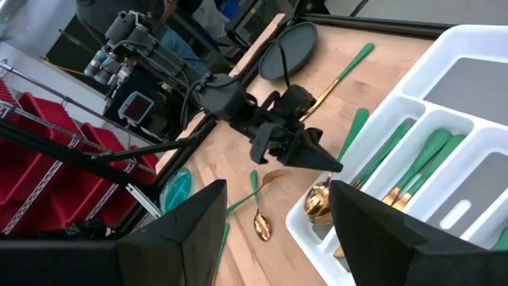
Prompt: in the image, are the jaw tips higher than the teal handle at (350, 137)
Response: No.

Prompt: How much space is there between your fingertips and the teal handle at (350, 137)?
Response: 339 mm, roughly.

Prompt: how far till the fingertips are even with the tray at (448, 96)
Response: 274 mm along the approach axis.

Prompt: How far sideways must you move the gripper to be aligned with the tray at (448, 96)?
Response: 269 mm right, roughly.

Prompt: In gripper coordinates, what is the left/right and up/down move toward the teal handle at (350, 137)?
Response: Shift 143 mm right and 81 mm down.

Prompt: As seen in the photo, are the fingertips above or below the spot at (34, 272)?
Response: The fingertips appear above the spot at (34, 272) in the photo.

